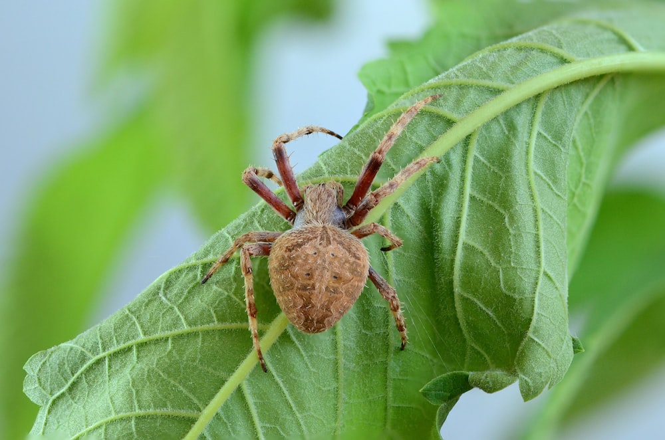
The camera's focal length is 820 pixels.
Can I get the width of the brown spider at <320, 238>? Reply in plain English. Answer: The true width of the brown spider at <320, 238> is 0.018 m.
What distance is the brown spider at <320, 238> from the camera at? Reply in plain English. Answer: In camera coordinates, the brown spider at <320, 238> has a depth of 0.079 m.
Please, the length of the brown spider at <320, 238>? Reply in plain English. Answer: The longest measurement of the brown spider at <320, 238> is around 0.030 m.
